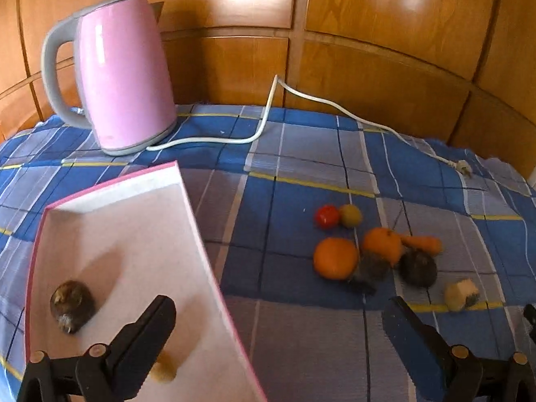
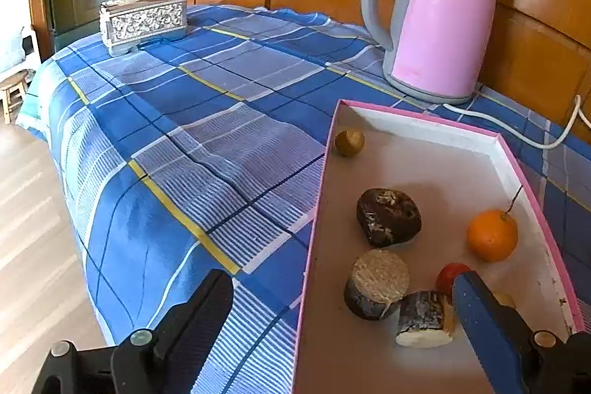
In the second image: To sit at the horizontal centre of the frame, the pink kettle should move left.
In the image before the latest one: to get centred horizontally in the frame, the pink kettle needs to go right.
